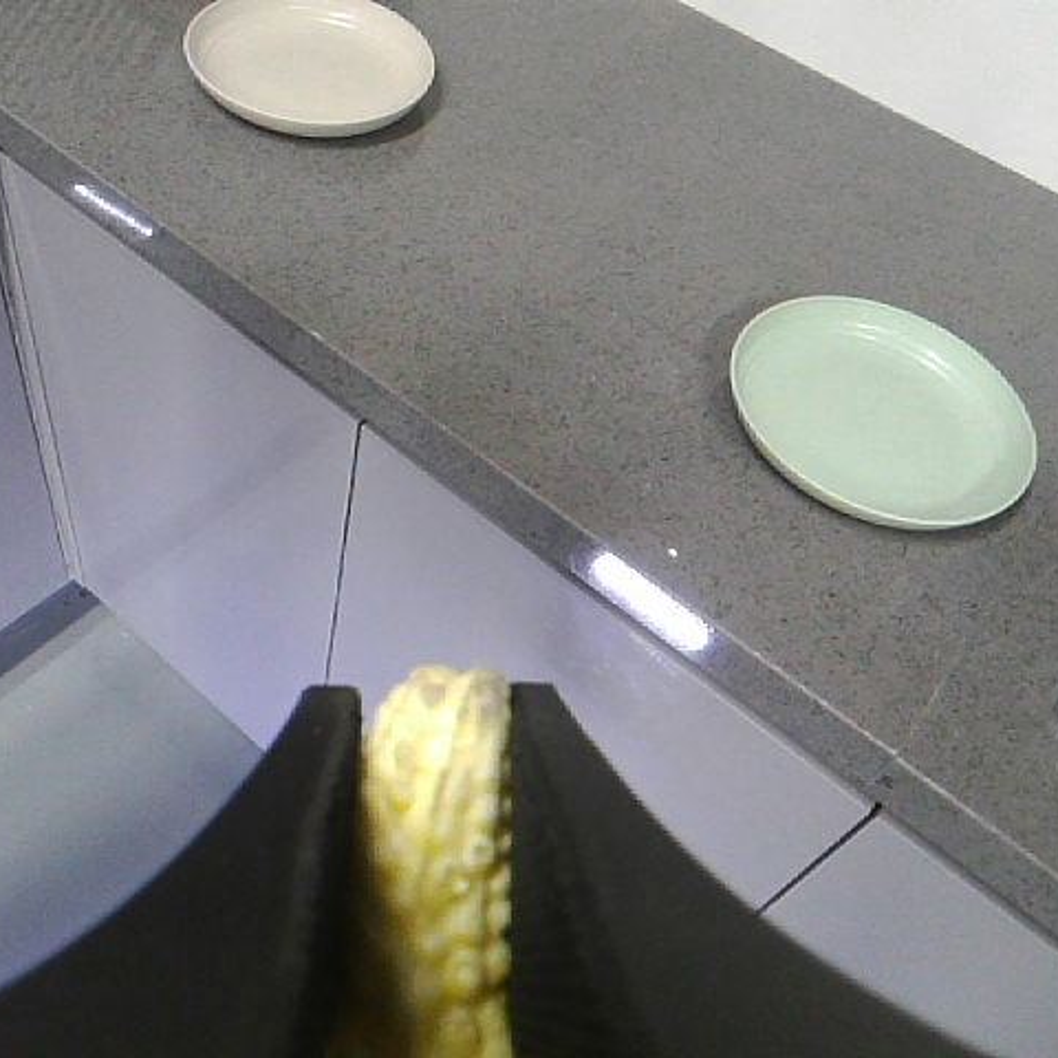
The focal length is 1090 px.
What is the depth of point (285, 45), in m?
0.883
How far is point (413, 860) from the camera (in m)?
0.102
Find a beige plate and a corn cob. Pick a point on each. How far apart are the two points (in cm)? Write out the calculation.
Beige plate: at (307, 62), depth ~ 87.4 cm
Corn cob: at (439, 862), depth ~ 10.2 cm
Gap across the image ~ 39.5 cm
Depth gap = 87.4 - 10.2 = 77.2 cm
Total distance = sqrt(gap across the image**2 + depth gap**2) = sqrt(39.5**2 + 77.2**2) = 86.7 cm
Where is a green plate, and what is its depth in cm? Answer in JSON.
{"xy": [880, 406], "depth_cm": 72.5}
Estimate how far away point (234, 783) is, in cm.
137.3
